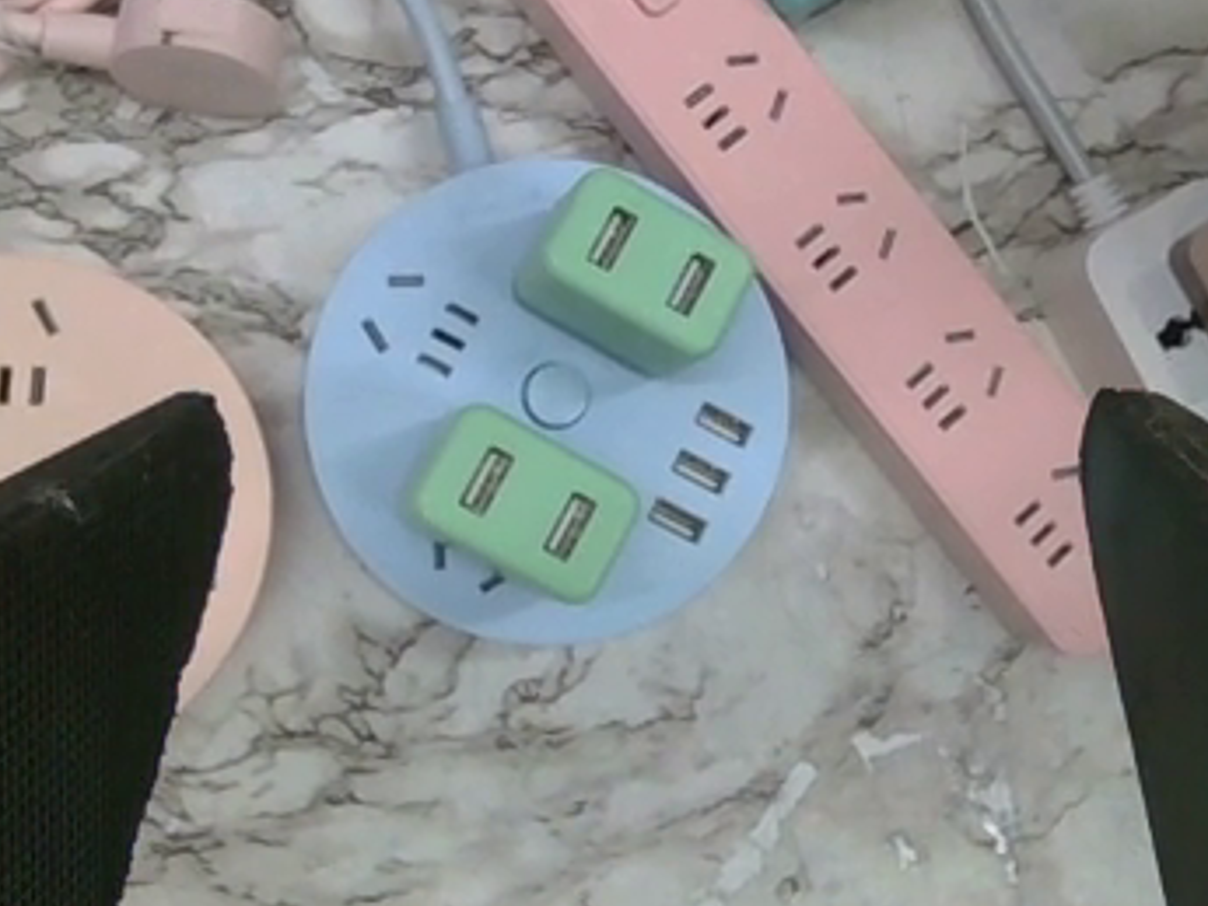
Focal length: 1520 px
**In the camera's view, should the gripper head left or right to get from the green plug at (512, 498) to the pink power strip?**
right

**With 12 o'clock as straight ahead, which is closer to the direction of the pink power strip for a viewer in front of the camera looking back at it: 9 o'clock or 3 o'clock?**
9 o'clock

